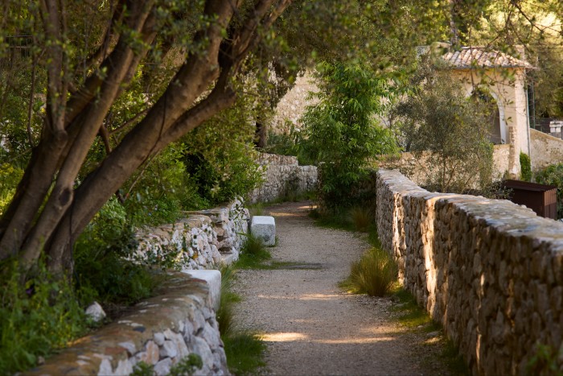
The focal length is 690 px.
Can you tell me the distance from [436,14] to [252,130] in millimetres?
2229

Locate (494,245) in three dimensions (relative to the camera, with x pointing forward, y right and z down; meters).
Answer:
(5.05, 1.55, 0.42)

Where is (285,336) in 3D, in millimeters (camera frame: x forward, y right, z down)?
(7801, 41, 1670)

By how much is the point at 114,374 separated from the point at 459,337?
3571 millimetres

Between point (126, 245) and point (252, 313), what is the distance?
3392 mm

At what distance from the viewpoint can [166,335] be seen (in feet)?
15.1

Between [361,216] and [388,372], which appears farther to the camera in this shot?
[361,216]

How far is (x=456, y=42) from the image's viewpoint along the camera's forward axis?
21.7 feet

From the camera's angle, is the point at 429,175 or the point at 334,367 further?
the point at 429,175

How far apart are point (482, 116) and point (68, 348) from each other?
16.2 metres

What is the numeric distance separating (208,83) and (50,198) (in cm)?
148

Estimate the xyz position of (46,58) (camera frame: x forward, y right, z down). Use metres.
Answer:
(5.59, -1.89, -1.04)

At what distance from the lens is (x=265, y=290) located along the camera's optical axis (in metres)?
10.4

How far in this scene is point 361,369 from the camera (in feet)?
21.0

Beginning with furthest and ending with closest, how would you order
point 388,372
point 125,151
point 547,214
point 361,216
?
1. point 547,214
2. point 361,216
3. point 388,372
4. point 125,151

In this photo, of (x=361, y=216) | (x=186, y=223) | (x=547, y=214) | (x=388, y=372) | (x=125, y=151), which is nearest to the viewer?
(x=125, y=151)

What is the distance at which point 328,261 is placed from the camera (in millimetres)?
12898

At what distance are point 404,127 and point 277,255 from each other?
773cm

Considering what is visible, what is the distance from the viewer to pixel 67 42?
479 centimetres

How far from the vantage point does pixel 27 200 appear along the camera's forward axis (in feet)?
16.9

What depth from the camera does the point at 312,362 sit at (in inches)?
263

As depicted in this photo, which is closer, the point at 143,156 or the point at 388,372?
the point at 143,156

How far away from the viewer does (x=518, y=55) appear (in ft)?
20.5
